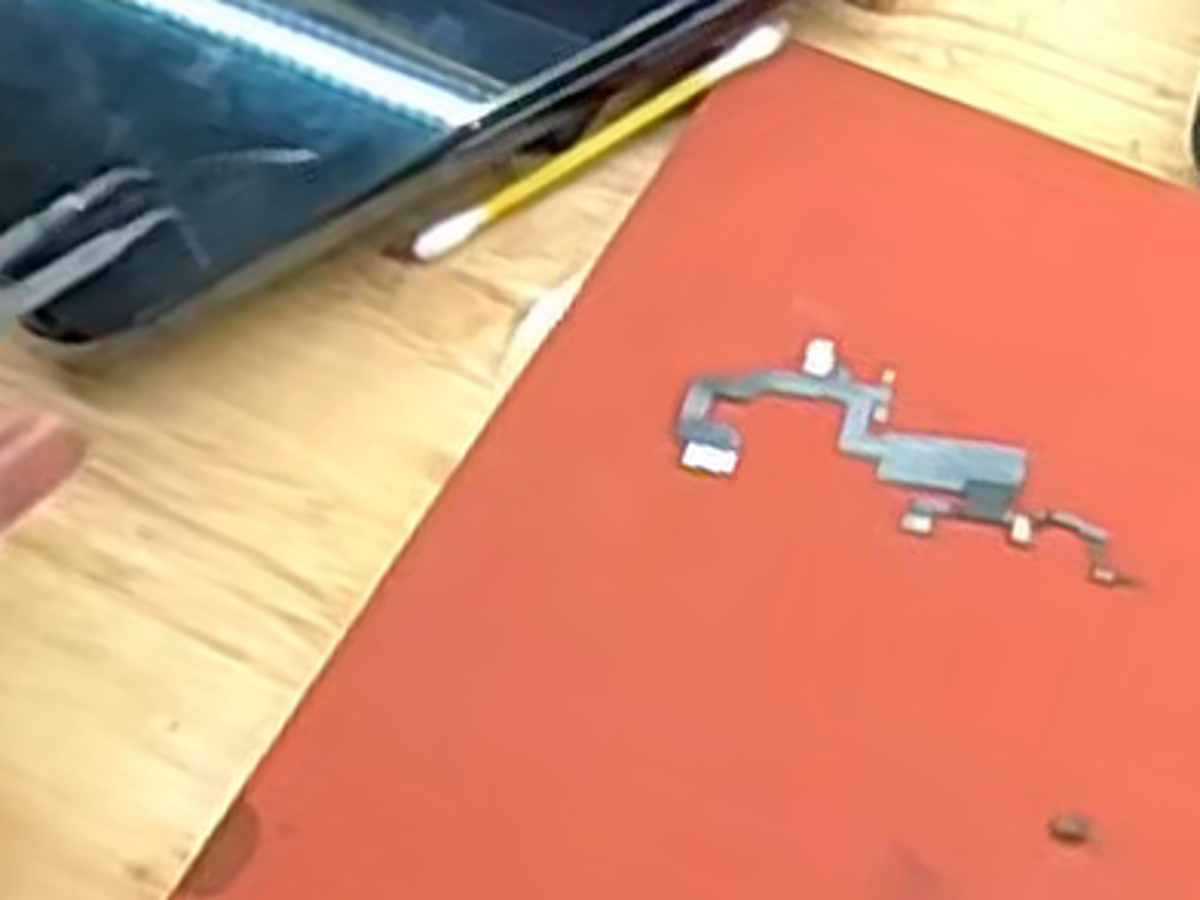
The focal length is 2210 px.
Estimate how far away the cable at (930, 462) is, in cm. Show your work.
Opposite edges: (673, 418), (1111, 541)
True size ≈ 6.8 cm
Size in pixels = √((1111 - 673)² + (541 - 418)²) = 455 px
Distance = focal length · true size / size in pixels = 2210 · 6.8 / 455 = 33.0 cm
